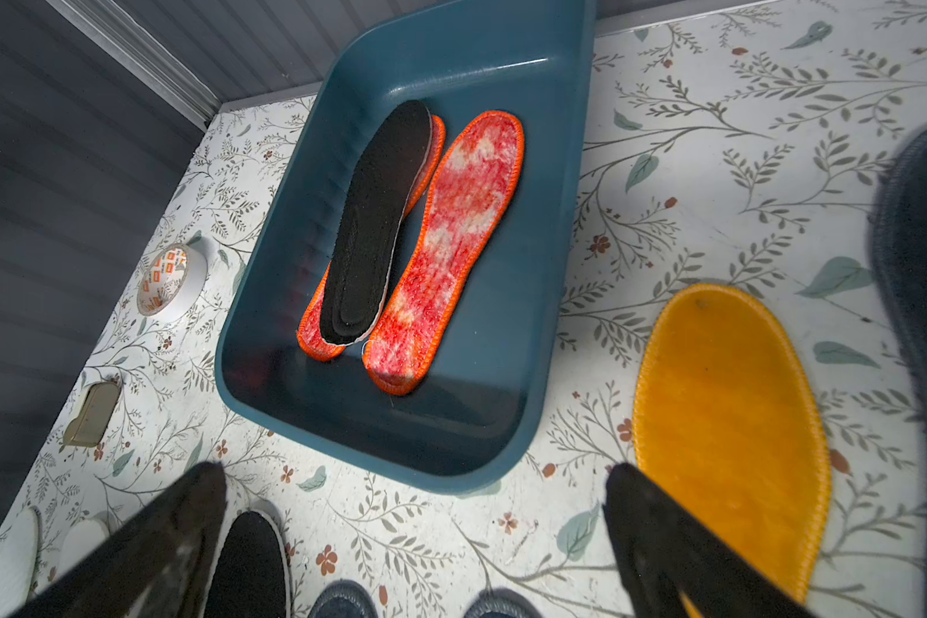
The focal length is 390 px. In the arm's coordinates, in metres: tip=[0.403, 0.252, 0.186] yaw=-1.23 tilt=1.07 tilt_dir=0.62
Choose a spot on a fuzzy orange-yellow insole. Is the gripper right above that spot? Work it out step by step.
Fuzzy orange-yellow insole: pixel (727, 425)
Where the gripper would land: (549, 505)
Offset right in the picture ≈ 0.097 m
Offset up in the picture ≈ 0.034 m
Picture right, in the arm's axes = (cos(yaw), sin(yaw)) = (cos(-1.23), sin(-1.23)) = (0.334, -0.942)
Picture up, in the arm's axes = (-sin(yaw), cos(yaw)) = (0.942, 0.334)
Move = offset right × picture right + offset up × picture up = 0.097 × (0.334, -0.942) + 0.034 × (0.942, 0.334) = (0.064, -0.080) m
Goal = tip + move = (0.403, 0.252) + (0.064, -0.080) = (0.467, 0.172) m
Length of the move = √(0.064² + (-0.080)²) = 0.102 m
Lined up (within 0.02 m)? 0.102 ≥ 0.02, so no
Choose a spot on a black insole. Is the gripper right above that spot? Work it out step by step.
Black insole: pixel (390, 163)
Where the gripper would land: (549, 505)
Offset right in the picture ≈ -0.099 m
Offset up in the picture ≈ 0.260 m
Picture right, in the arm's axes = (cos(yaw), sin(yaw)) = (cos(-1.23), sin(-1.23)) = (0.334, -0.942)
Picture up, in the arm's axes = (-sin(yaw), cos(yaw)) = (0.942, 0.334)
Move = offset right × picture right + offset up × picture up = -0.099 × (0.334, -0.942) + 0.260 × (0.942, 0.334) = (0.212, 0.180) m
Goal = tip + move = (0.403, 0.252) + (0.212, 0.180) = (0.615, 0.432) m
Length of the move = √(0.212² + 0.180²) = 0.278 m
Lined up (within 0.02 m)? 0.278 ≥ 0.02, so no
